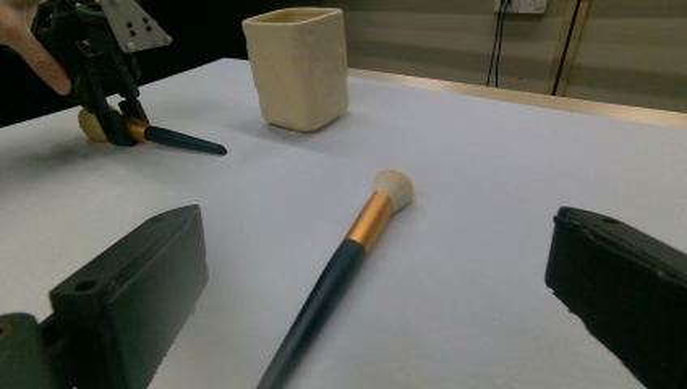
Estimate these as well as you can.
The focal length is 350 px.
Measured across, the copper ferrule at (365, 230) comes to 2 cm.
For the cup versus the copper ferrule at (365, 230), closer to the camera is the copper ferrule.
